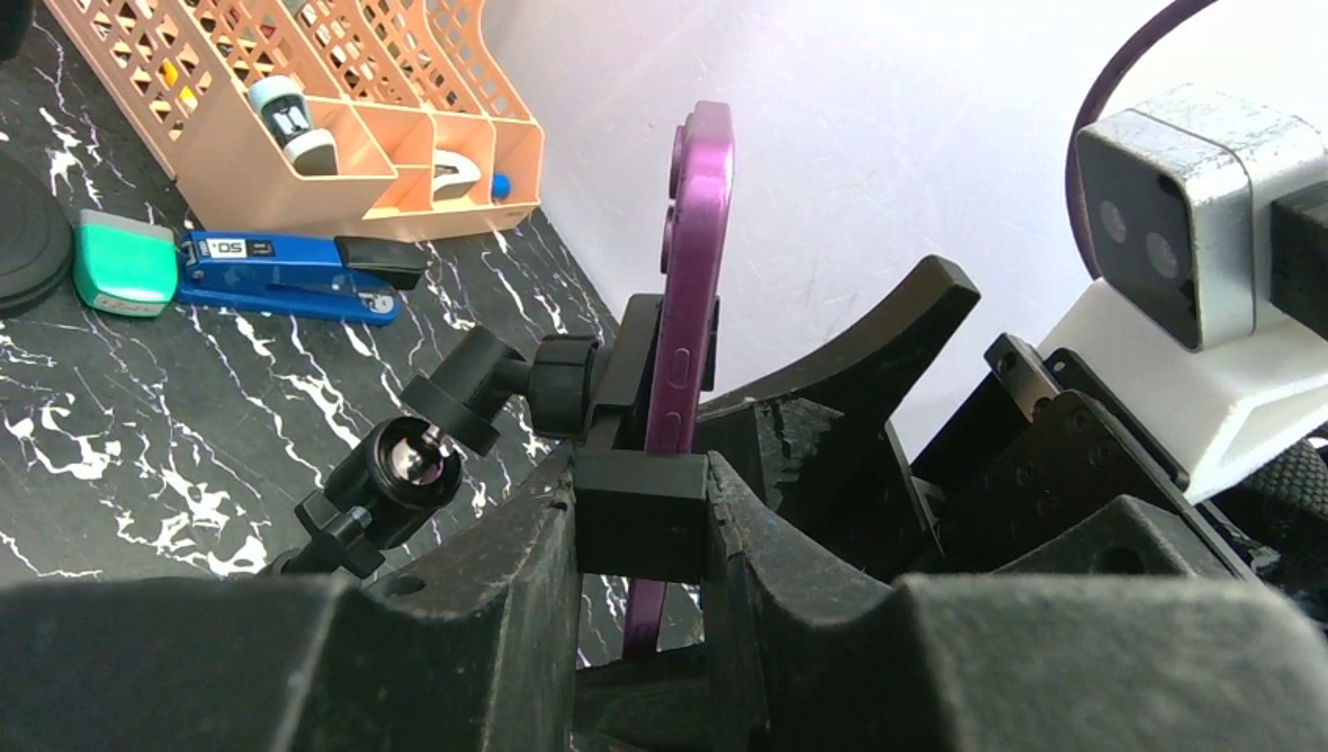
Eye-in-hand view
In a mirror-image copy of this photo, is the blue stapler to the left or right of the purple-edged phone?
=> right
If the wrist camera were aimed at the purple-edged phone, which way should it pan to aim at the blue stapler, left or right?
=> left
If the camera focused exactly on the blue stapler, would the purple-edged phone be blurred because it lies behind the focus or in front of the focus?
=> in front of the focus
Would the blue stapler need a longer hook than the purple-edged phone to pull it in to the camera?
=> yes
